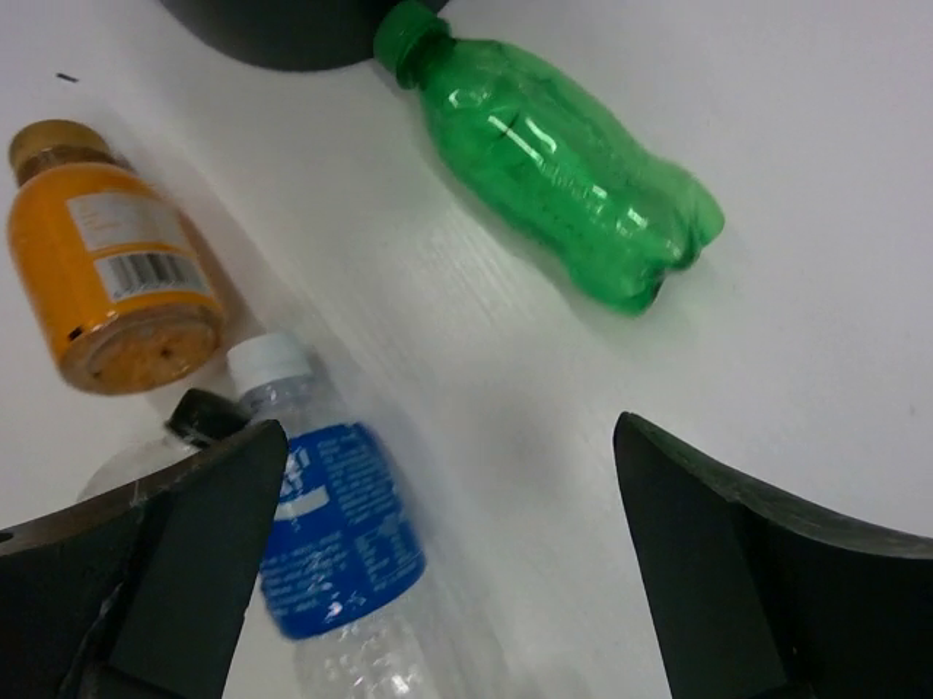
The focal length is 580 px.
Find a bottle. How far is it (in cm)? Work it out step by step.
Location: (548, 159)
Edges: (484, 201), (583, 90)
Span in pixels = sqrt((583 - 484)^2 + (201 - 90)^2) = 149 px
True span: about 5.8 cm
Depth = focal length * true span / span in pixels = 580 * 5.8 / 149 = 22.6 cm
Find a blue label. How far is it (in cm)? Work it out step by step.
Location: (344, 554)
Edges: (290, 440), (359, 616)
Span in pixels = sqrt((359 - 290)^2 + (616 - 440)^2) = 189 px
True span: about 6.7 cm
Depth = focal length * true span / span in pixels = 580 * 6.7 / 189 = 20.6 cm
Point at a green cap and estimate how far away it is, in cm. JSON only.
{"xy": [410, 22], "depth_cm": 23.6}
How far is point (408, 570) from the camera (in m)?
0.217
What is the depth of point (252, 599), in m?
0.266
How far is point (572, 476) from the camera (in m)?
0.260
